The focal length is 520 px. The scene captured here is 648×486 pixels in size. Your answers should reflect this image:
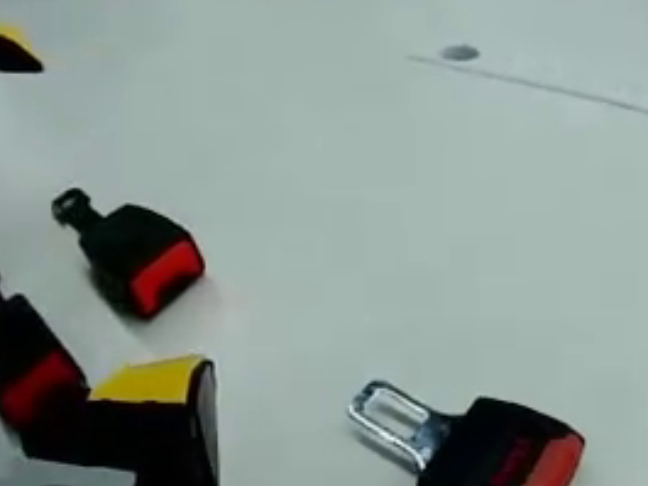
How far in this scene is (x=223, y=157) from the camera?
392 millimetres

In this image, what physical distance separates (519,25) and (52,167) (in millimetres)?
544

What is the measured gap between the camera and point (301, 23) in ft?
2.035

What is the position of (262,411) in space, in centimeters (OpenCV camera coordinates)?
(-3.0, 7.5, 22.3)

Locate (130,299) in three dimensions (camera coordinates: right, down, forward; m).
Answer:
(-0.104, 0.033, 0.263)

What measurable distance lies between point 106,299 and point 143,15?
616 mm

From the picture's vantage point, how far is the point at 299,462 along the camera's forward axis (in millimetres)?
202

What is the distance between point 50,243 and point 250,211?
0.501 ft

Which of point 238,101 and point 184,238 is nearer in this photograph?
point 184,238

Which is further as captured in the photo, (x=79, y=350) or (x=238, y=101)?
(x=238, y=101)

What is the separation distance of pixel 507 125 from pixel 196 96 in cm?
29.6

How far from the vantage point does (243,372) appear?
0.241m

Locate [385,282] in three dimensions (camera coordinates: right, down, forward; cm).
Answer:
(3.2, 2.1, 27.2)

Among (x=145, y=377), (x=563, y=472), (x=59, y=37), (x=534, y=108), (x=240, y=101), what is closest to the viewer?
(x=145, y=377)

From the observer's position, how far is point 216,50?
0.575 metres

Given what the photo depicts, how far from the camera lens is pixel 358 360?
23.7 cm

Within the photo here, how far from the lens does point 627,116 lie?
1.202 ft

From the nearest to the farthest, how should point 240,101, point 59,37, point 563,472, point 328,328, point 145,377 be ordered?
point 145,377 → point 563,472 → point 328,328 → point 240,101 → point 59,37

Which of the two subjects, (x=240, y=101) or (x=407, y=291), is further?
(x=240, y=101)

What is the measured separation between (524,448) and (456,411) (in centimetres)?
4.8

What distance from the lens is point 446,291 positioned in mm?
261

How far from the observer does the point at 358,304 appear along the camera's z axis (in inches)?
10.40

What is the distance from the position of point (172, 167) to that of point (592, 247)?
303mm
